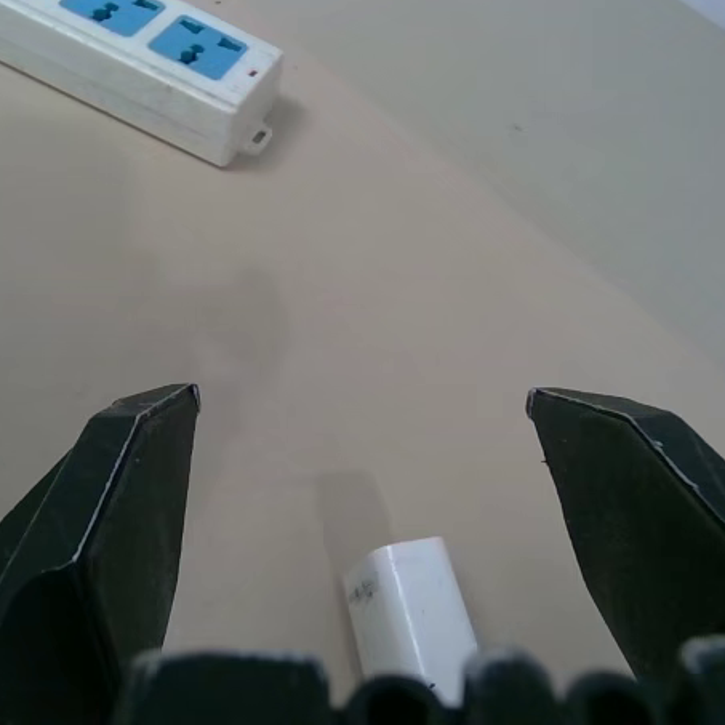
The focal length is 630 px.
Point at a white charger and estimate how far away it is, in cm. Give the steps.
Location: (412, 612)
Endpoints: (356, 639), (466, 613)
Size in pixels = √((466 − 356)² + (639 − 613)²) = 113 px
Physical size ≈ 3.2 cm
Depth = focal length × physical size ÷ size in pixels = 630 × 3.2 ÷ 113 = 17.8 cm
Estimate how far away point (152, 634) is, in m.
0.073
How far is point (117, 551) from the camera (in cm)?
6.4
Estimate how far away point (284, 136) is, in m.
0.306
